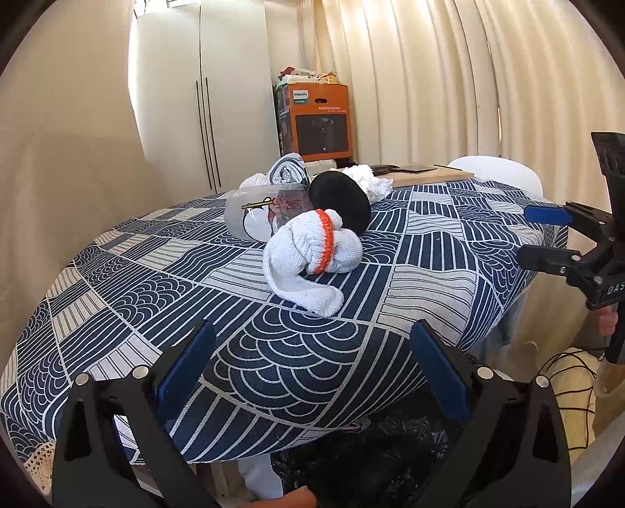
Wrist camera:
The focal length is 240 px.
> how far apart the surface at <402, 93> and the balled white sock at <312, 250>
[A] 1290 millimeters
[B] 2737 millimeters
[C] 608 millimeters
[A] 1290 millimeters
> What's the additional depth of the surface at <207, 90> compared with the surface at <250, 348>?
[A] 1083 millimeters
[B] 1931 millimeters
[A] 1083 millimeters
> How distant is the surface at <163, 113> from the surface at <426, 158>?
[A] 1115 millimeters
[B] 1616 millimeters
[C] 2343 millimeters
[B] 1616 millimeters
